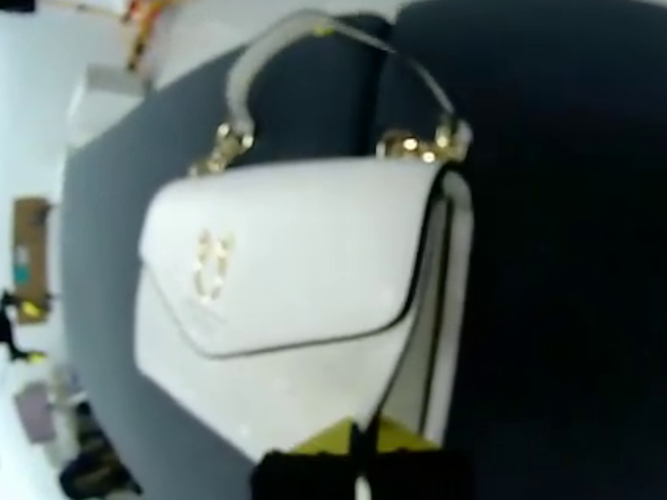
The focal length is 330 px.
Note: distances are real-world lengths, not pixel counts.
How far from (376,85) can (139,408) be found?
1.555 feet

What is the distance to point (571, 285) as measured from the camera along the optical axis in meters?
0.107

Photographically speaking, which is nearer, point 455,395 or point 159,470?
point 455,395

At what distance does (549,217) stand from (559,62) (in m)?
0.075

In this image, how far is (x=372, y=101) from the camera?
0.543 ft

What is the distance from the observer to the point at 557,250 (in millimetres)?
112

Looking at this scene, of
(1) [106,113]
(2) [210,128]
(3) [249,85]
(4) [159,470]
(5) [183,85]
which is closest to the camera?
(3) [249,85]

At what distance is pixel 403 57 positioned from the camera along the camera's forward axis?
0.508 ft

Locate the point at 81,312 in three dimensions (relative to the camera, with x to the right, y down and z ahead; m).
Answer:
(-0.601, 0.123, 0.618)

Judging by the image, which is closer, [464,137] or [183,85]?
[464,137]

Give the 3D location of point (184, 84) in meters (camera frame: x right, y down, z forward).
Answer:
(-0.157, -0.177, 0.297)

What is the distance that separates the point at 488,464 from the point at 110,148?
0.634 metres

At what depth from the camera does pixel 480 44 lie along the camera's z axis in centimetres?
13.0

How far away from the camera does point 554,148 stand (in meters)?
0.112

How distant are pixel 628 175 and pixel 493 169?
0.060 m

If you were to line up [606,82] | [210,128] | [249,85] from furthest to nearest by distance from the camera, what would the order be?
[210,128] > [249,85] > [606,82]

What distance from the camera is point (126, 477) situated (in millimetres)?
2098

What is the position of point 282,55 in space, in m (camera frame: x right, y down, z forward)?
(-0.038, -0.138, 0.207)

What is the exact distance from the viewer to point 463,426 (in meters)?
0.130

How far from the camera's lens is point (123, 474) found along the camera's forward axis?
206.1 centimetres

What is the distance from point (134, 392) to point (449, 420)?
434mm

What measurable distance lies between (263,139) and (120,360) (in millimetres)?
412
